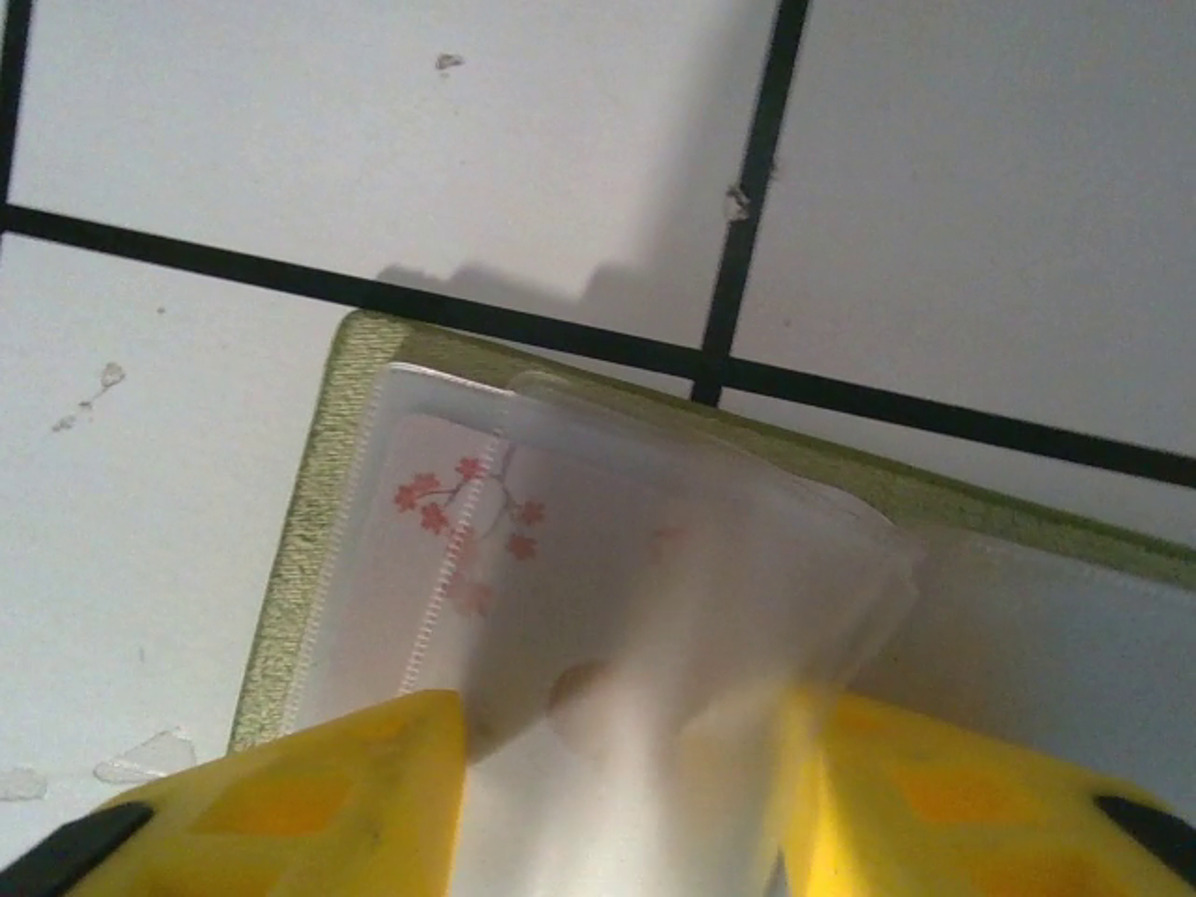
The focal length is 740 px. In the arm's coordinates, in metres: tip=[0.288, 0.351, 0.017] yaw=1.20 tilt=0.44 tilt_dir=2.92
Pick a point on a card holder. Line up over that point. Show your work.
Card holder: at (318, 505)
Spot straight below the gripper: (613, 728)
Offset right in the image ≈ -0.040 m
Offset up in the image ≈ 0.028 m
Image right, in the arm's axes = (cos(yaw), sin(yaw)) = (cos(1.20), sin(1.20)) = (0.362, 0.932)
Image up, in the arm's axes = (-sin(yaw), cos(yaw)) = (-0.932, 0.362)
Move = offset right × image right + offset up × image up = -0.040 × (0.362, 0.932) + 0.028 × (-0.932, 0.362) = (-0.041, -0.027) m
Target = tip + move = (0.288, 0.351) + (-0.041, -0.027) = (0.247, 0.324) m
Length of the move = √((-0.041)² + (-0.027)²) = 0.049 m
Lined up already (within 0.02 m)? 0.049 ≥ 0.02, so no
